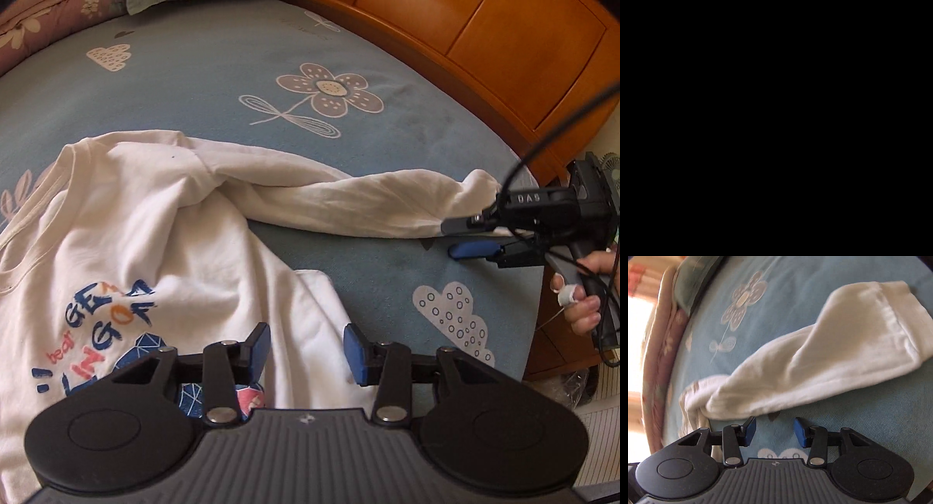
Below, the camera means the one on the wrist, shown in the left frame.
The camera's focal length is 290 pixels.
Tell me the distance between the camera and the white shirt at column 147, row 232.
(A) 0.268 metres
(B) 0.112 metres
(C) 0.173 metres
C
How far does the bed at column 232, row 58 sit from the white shirt at column 147, row 232?
(A) 2.697 metres
(B) 1.359 metres
(C) 0.345 metres
(D) 0.684 metres
C
Quick one: depth of the bed at column 232, row 58?
(A) 0.968 metres
(B) 0.586 metres
(C) 0.354 metres
C
Which is closest to the camera between the surface at column 523, row 104 and the surface at column 142, row 365?
(A) the surface at column 142, row 365
(B) the surface at column 523, row 104
A
